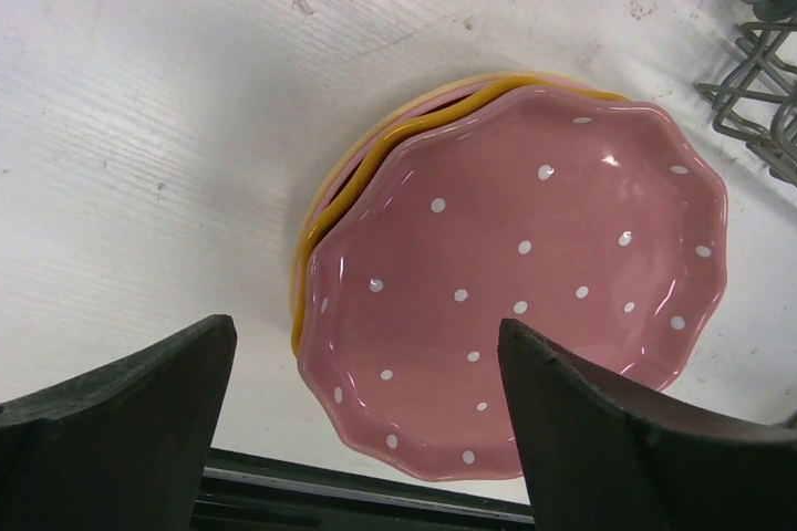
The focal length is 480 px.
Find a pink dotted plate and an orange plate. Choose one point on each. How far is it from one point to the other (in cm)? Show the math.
Pink dotted plate: at (525, 276), depth ≈ 21.7 cm
Orange plate: at (356, 183), depth ≈ 17.8 cm
Offset across the image ≈ 8.2 cm
Depth offset = 21.7 - 17.8 = 3.9 cm
Distance = sqrt(offset across the image^2 + depth offset^2) = sqrt(8.2^2 + 3.9^2) = 9.1 cm
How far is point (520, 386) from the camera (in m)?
0.124
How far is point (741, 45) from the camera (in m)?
0.235
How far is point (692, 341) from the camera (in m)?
0.235
